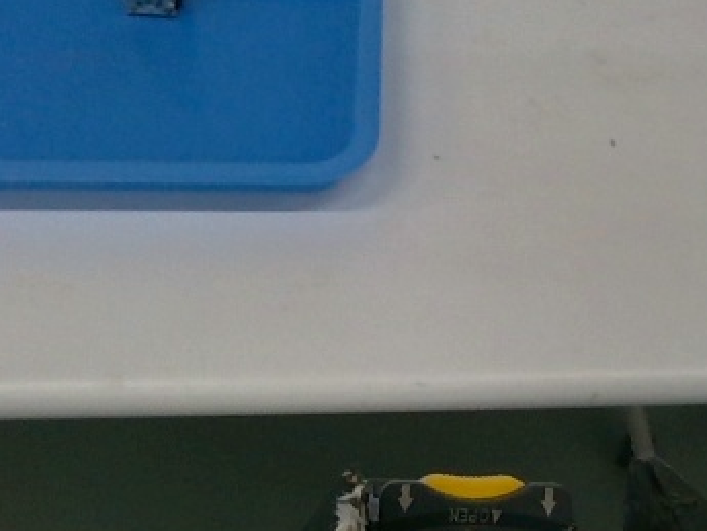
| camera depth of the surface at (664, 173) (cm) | 47 |
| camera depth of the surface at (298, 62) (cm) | 54 |
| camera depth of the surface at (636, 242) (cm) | 44 |
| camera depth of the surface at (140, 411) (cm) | 38 |
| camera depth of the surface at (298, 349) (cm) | 40 |
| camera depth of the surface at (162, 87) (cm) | 53 |
